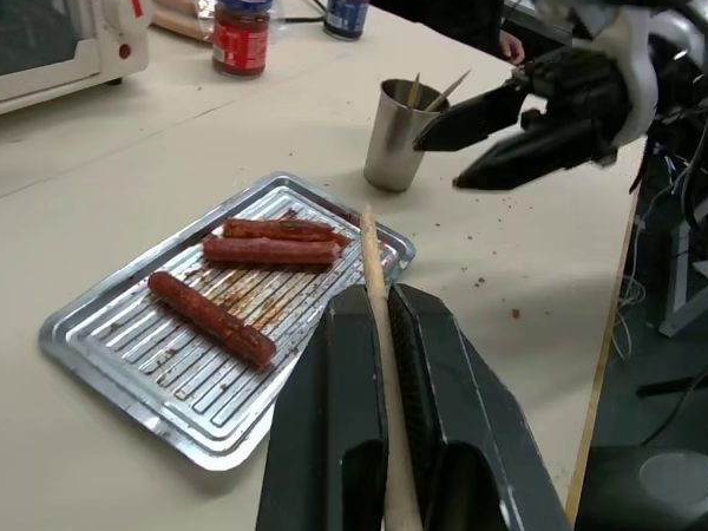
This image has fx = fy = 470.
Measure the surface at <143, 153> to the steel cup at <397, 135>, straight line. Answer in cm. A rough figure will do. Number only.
21
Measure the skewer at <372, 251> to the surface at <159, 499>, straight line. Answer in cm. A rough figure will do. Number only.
17
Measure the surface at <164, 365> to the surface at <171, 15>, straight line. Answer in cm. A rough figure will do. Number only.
48
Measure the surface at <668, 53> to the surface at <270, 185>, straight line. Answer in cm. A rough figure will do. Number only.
28
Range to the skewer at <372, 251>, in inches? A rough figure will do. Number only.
5
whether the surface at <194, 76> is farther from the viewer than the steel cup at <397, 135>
yes
